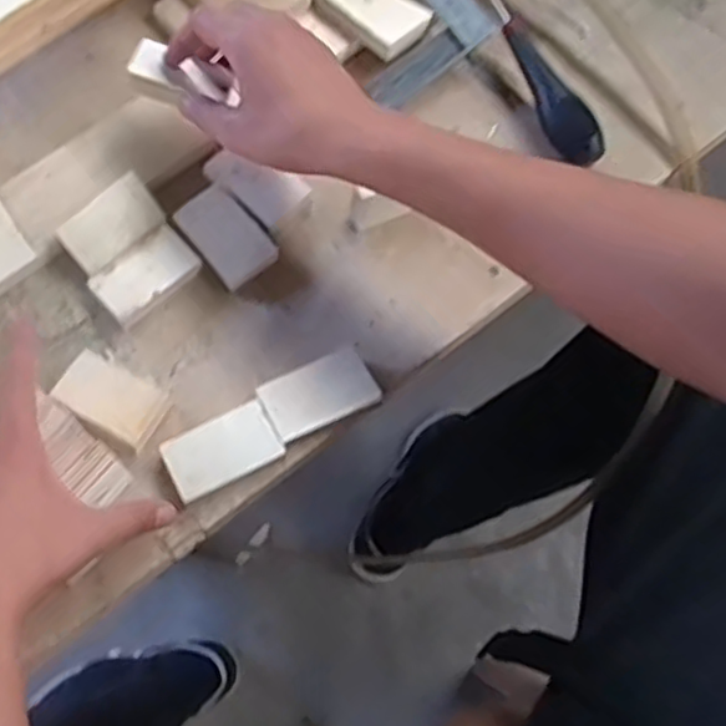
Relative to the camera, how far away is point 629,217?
413mm

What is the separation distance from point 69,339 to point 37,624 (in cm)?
19.3

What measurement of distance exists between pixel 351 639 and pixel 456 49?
789 millimetres

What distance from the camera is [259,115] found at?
47.4 centimetres

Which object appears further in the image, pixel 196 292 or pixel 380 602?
pixel 380 602

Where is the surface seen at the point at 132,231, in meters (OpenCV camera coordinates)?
(-0.166, -0.094, 0.533)

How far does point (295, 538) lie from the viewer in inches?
44.50

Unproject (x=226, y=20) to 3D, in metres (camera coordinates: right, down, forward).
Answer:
(-0.090, -0.217, 0.486)

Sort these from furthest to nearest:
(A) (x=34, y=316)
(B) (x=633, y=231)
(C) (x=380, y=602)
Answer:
(C) (x=380, y=602), (A) (x=34, y=316), (B) (x=633, y=231)

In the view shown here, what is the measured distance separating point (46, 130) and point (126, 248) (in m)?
0.148

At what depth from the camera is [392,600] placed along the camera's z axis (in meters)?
1.123

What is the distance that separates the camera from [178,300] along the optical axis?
53.9 cm

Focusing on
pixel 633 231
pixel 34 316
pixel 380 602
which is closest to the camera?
pixel 633 231

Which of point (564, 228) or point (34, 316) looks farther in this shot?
point (34, 316)

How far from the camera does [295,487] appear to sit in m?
1.146

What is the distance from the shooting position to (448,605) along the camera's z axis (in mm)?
1127

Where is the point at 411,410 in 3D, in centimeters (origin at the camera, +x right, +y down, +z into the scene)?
(5.8, 6.8, 118.2)

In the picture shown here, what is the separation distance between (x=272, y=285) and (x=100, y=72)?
0.244 metres

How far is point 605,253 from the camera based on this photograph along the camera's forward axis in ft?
1.386

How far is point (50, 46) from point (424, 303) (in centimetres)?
37.8

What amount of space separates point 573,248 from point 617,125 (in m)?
0.235

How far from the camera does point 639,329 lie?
0.430m
